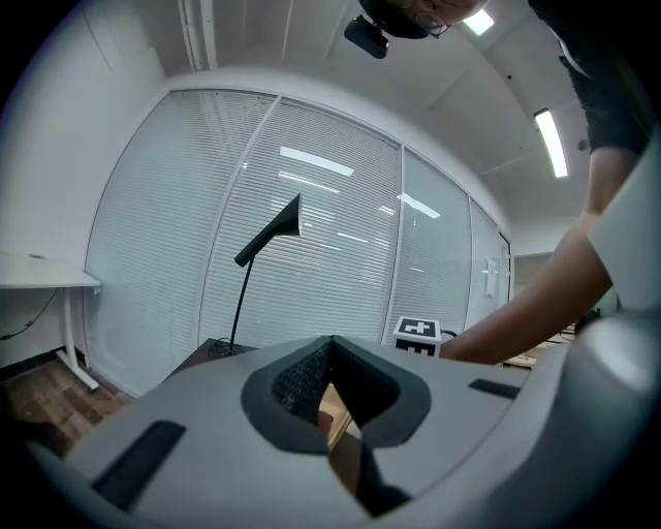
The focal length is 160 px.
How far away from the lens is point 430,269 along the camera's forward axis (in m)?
1.09

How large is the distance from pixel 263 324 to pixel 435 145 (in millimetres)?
2261

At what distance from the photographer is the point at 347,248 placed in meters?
0.89

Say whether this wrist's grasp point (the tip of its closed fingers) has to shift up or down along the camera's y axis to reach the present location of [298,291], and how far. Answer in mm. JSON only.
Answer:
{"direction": "down", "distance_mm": 97}

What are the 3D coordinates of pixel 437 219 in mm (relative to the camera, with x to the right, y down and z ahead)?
(913, -373, 1158)

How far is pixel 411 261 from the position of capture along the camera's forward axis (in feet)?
3.38

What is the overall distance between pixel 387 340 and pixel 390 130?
1.68 meters

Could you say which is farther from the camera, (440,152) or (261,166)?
(440,152)

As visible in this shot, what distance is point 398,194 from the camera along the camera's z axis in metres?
1.04

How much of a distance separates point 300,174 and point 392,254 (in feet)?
2.51

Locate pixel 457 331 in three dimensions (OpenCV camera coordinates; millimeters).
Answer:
(1231, 664, 1204)

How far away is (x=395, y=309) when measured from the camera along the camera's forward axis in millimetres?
966

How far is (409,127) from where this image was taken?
1.16 meters

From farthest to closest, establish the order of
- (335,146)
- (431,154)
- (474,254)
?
1. (474,254)
2. (431,154)
3. (335,146)

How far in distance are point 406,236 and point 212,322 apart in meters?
1.30

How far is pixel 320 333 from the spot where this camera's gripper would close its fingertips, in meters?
0.78

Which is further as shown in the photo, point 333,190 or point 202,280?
point 333,190

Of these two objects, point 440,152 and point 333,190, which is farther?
point 440,152

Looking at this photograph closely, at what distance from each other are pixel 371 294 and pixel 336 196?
628 mm

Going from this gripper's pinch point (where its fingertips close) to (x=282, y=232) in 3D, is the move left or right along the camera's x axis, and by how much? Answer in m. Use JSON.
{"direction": "left", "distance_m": 0.163}

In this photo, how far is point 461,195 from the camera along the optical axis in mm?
1345

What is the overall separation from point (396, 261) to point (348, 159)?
754 millimetres

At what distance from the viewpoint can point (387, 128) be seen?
1.06 m

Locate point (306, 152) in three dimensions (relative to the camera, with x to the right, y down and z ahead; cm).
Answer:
(-15.1, -69.1, 84.9)

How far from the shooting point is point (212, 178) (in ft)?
2.21

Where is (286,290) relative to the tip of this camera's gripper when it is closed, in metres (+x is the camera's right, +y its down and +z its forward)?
(-0.233, 0.089, 0.666)

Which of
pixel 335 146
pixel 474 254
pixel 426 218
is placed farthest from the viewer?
pixel 474 254
